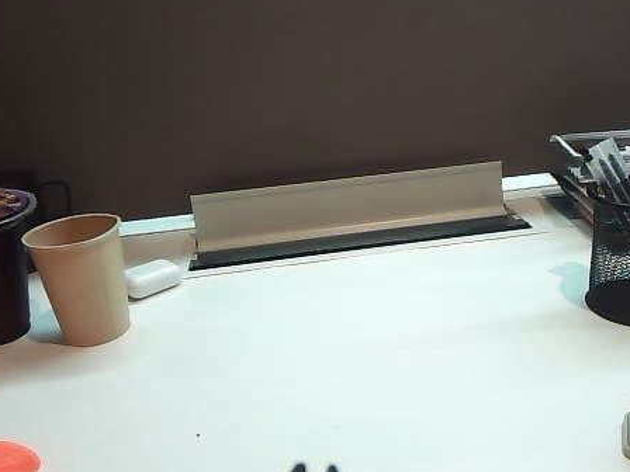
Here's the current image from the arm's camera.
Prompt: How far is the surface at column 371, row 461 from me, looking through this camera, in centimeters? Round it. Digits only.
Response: 37

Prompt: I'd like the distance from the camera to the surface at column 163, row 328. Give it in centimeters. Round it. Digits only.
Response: 56

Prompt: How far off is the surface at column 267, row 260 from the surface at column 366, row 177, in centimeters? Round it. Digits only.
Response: 16

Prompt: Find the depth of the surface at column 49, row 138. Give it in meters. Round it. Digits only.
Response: 0.75

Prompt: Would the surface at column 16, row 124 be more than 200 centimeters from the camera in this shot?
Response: No.

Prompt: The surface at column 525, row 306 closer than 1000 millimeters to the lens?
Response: Yes.

